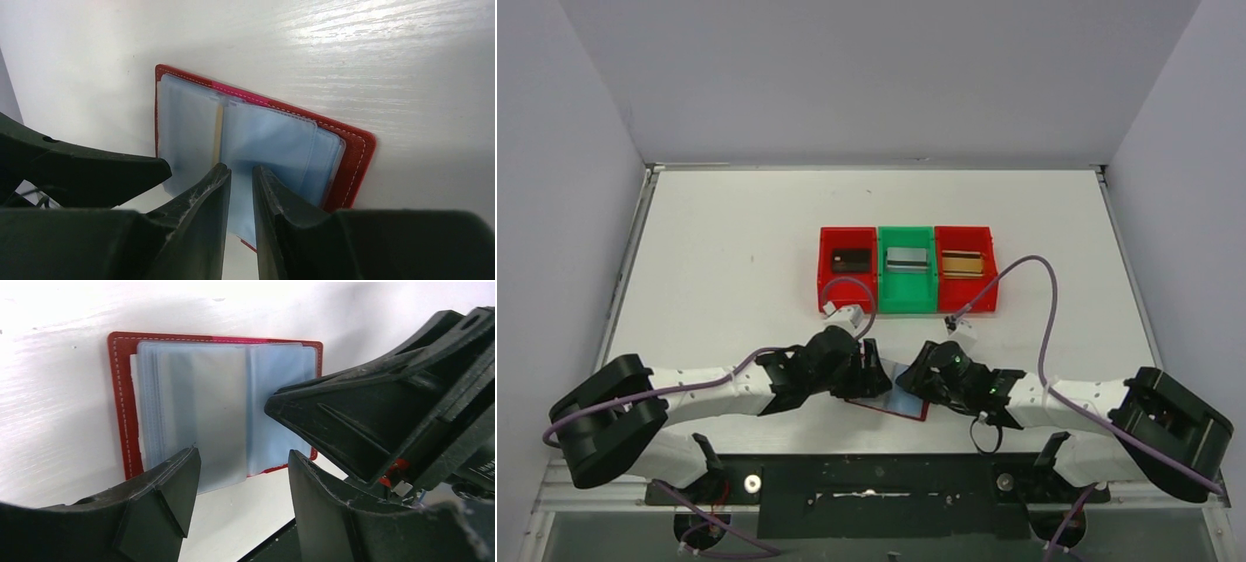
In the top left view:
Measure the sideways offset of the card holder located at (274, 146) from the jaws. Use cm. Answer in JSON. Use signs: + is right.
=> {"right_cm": 1.9}
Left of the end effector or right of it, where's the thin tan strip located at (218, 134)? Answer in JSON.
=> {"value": "left"}
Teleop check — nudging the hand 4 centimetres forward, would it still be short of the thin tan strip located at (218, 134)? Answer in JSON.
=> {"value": false}
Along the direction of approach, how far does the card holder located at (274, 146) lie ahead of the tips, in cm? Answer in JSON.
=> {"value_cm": 0.6}
